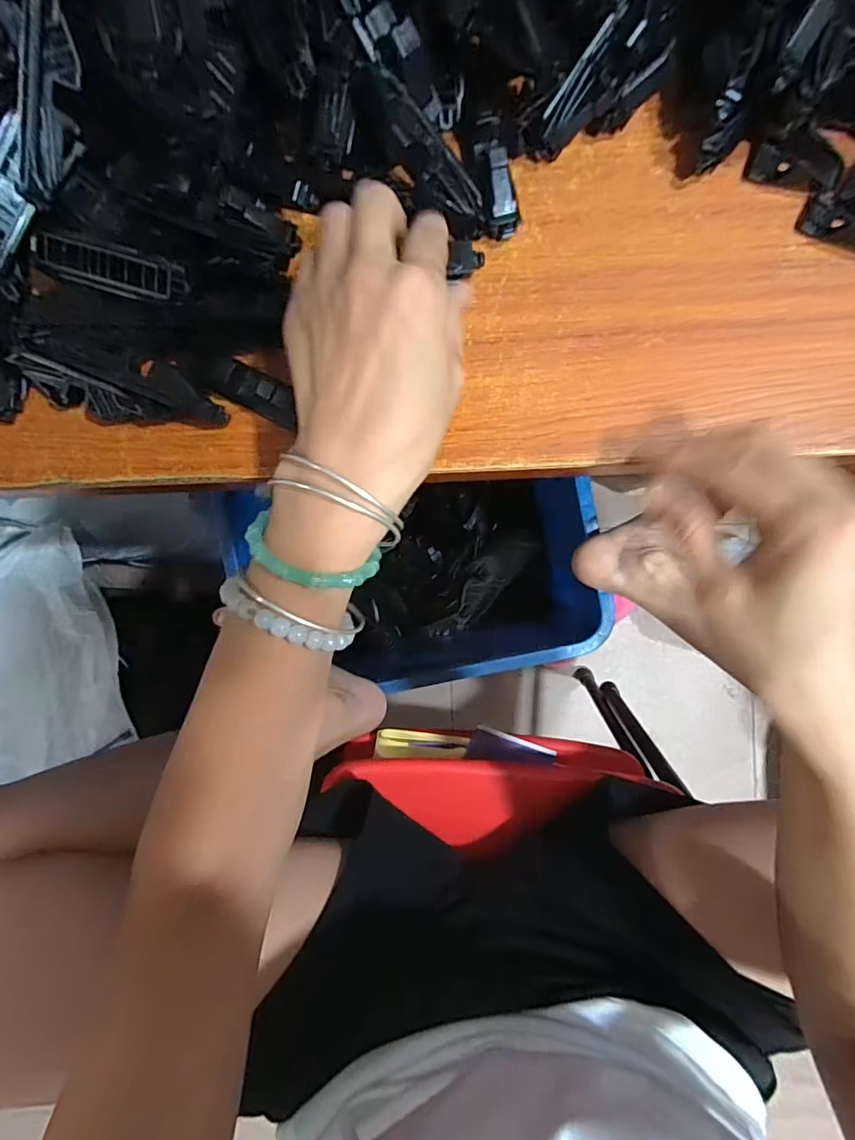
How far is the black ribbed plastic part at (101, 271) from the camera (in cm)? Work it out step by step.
Edge pixels: (31, 248), (191, 287)
Real size ≈ 7.4 cm
Size in the image = √((191 − 31)² + (287 − 248)²) = 165 px
Focal length ≈ 500 px
Depth = focal length × real size / size in the image = 500 × 7.4 / 165 = 22.4 cm
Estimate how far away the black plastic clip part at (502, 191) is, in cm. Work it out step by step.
Edge pixels: (491, 141), (506, 240)
Real size ≈ 4.8 cm
Size in the image = √((506 − 491)² + (240 − 141)²) = 100 px
Depth = focal length × real size / size in the image = 500 × 4.8 / 100 = 24.0 cm
